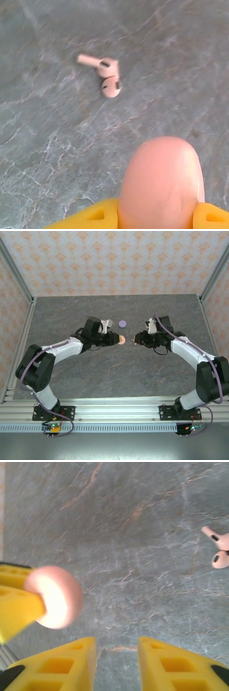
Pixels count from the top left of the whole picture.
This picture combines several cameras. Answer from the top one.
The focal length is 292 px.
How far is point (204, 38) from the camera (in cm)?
35.4
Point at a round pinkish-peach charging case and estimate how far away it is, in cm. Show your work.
Pixel: (161, 199)
Edge pixels: (118, 211), (193, 211)
Span in the image = 193 − 118 = 75 px
Physical span ≈ 2.0 cm
Depth = focal length × physical span / span in the image = 292 × 2.0 / 75 = 7.8 cm
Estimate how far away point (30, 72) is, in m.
0.188
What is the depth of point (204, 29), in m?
0.357
